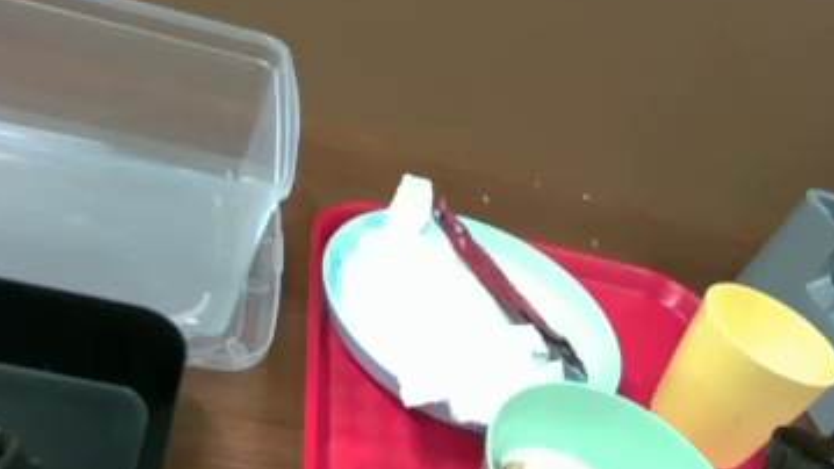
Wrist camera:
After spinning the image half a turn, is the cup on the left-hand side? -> yes
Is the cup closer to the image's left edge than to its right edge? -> no
